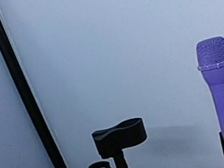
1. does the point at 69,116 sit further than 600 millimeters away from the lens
yes
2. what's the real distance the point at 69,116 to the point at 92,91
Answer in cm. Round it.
14
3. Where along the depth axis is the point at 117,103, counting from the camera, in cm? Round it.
75
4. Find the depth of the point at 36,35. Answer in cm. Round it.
83
